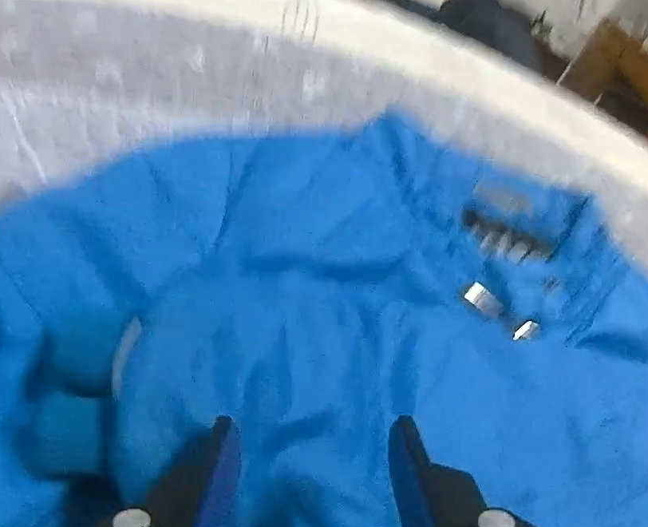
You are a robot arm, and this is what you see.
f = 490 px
Prompt: What depth does the camera see the bed at (x=152, y=52) at?
Response: 33.0 cm.

Prompt: How far are the knit cuff at (x=71, y=394) and the blue puffer jacket at (x=350, y=362) from each other?
Response: 10.6 cm.

Prompt: Range to pixel (x=559, y=190)?
Response: 32.8 cm.

Prompt: Can you measure the collar label at (x=513, y=235) to the bed at (x=152, y=52)?
Response: 28.4 cm.

Prompt: How far off is pixel (x=523, y=457) from pixel (x=145, y=105)?
Response: 29.3 cm.

